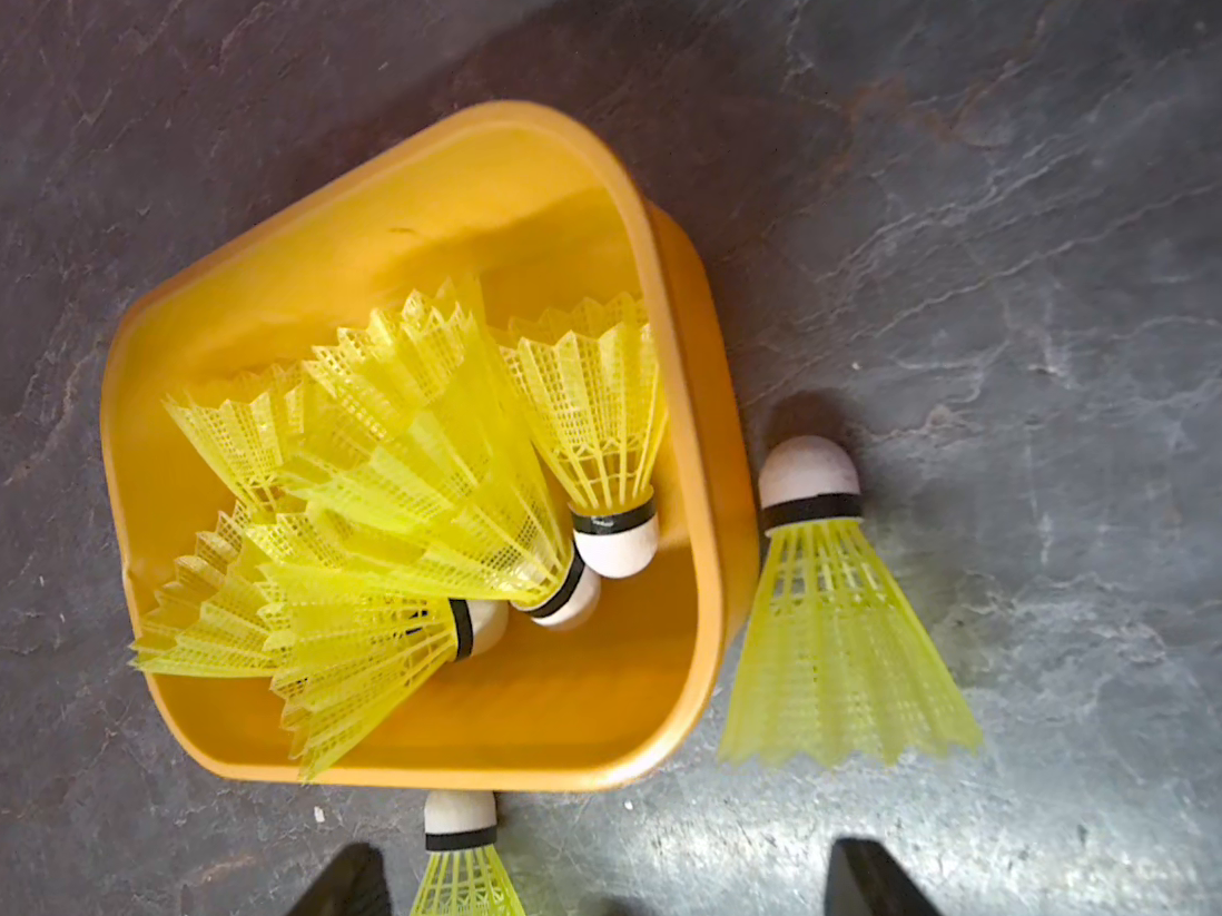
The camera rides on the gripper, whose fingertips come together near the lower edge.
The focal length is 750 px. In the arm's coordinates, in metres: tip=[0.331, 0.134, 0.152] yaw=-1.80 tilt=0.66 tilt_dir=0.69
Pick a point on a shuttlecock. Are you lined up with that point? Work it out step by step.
Shuttlecock: pixel (844, 683)
Going straight down, the gripper lands at: (819, 670)
Error right in the picture ≈ 0.006 m
Error up in the picture ≈ -0.002 m
Picture right, in the arm's axes = (cos(yaw), sin(yaw)) = (cos(-1.80), sin(-1.80)) = (-0.227, -0.974)
Picture up, in the arm's axes = (-sin(yaw), cos(yaw)) = (0.974, -0.227)
Move = error right · picture right + error up · picture up = 0.006 · (-0.227, -0.974) + (-0.002) · (0.974, -0.227) = (-0.003, -0.005) m
Goal = tip + move = (0.331, 0.134) + (-0.003, -0.005) = (0.328, 0.129) m
Length of the move = √((-0.003)² + (-0.005)²) = 0.006 m
Lined up (within 0.02 m)? 0.006 < 0.02, so yes
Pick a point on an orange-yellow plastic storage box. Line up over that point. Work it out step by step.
Orange-yellow plastic storage box: pixel (502, 196)
Going straight down, the gripper lands at: (819, 670)
Error right in the picture ≈ -0.103 m
Error up in the picture ≈ 0.115 m
Picture right, in the arm's axes = (cos(yaw), sin(yaw)) = (cos(-1.80), sin(-1.80)) = (-0.227, -0.974)
Picture up, in the arm's axes = (-sin(yaw), cos(yaw)) = (0.974, -0.227)
Move = error right · picture right + error up · picture up = -0.103 · (-0.227, -0.974) + 0.115 · (0.974, -0.227) = (0.135, 0.074) m
Goal = tip + move = (0.331, 0.134) + (0.135, 0.074) = (0.466, 0.208) m
Length of the move = √(0.135² + 0.074²) = 0.154 m
Lined up to begin with (within 0.02 m)? 0.154 ≥ 0.02, so no
